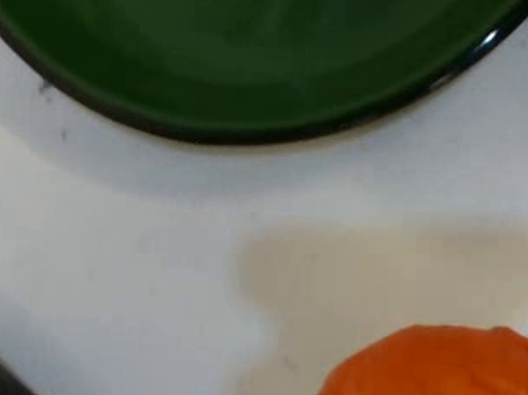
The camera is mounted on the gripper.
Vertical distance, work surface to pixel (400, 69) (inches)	1.0
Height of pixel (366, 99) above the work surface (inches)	1.3
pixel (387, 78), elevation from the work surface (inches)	1.0
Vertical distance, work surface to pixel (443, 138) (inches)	0.0
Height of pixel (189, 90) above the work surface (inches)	0.6
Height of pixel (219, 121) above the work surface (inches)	1.2
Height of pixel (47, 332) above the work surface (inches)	0.0
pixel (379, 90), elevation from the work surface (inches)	1.2
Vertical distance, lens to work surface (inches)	13.2
